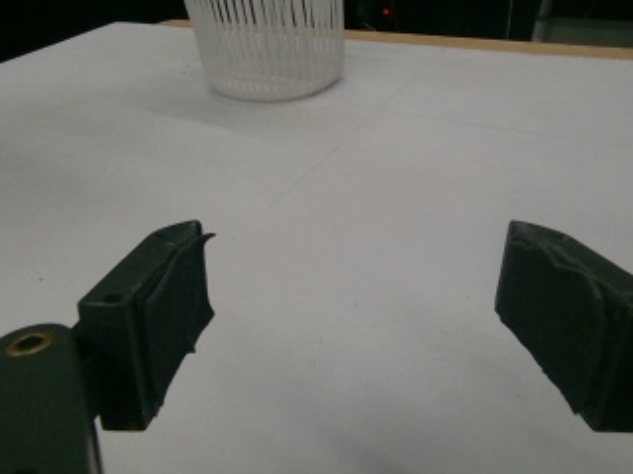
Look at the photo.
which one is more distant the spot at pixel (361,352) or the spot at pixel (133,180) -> The spot at pixel (133,180) is the farther one.
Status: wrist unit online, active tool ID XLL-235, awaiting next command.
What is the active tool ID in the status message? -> XLL-235
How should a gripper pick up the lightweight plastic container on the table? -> Gently, by its rim
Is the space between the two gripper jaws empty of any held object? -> Yes, the jaws are not holding anything.
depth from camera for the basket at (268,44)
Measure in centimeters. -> Roughly 31.1 centimetres.
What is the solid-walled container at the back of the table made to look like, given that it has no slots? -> The container at the back actually has slotted sides, with many narrow vertical openings.
